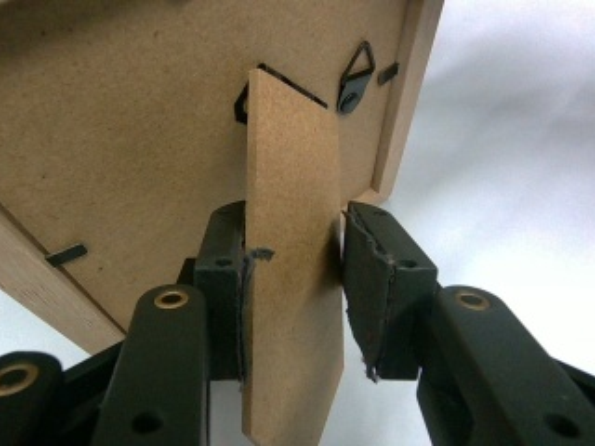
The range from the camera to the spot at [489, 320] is 6 cm.
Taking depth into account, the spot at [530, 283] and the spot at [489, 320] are 16 cm apart.
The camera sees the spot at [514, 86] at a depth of 28 cm.
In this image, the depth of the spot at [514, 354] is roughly 6 cm.
